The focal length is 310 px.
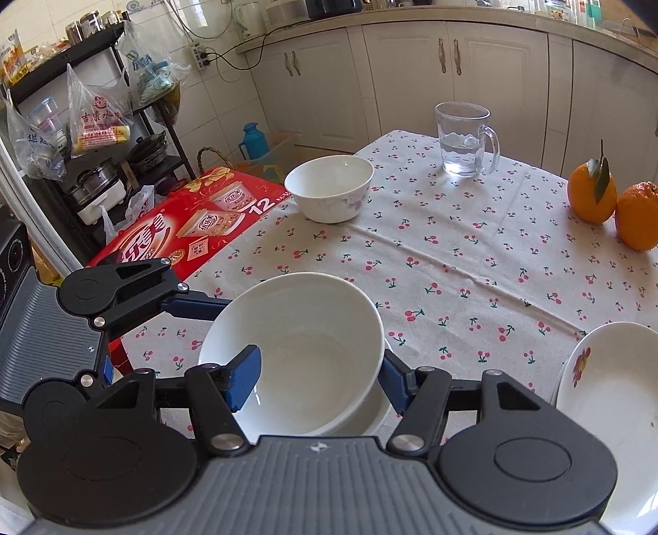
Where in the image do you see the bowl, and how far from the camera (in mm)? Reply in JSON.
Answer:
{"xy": [296, 354], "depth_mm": 183}

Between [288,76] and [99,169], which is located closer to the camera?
[99,169]

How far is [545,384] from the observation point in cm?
18.7

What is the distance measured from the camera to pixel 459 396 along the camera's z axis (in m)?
0.084

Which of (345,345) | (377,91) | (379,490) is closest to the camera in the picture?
(379,490)

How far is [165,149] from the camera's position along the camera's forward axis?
1.249m

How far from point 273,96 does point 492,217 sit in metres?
1.681

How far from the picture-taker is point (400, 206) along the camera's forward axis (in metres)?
0.373

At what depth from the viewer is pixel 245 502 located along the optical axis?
0.039 m

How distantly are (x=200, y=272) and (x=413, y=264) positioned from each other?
0.255 m

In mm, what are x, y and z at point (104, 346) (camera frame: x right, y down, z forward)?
(-118, 35, 136)

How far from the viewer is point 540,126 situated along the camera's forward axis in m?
0.752

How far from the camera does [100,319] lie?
5.69 inches

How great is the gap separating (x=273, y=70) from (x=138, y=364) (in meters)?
1.690

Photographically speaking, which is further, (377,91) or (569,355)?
(377,91)

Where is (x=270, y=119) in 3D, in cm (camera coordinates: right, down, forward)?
(-30.8, -103.7, 174.0)

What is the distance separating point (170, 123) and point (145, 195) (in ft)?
1.405

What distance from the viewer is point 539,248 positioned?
10.98 inches

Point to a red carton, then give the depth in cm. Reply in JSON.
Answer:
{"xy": [185, 226], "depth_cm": 51.9}
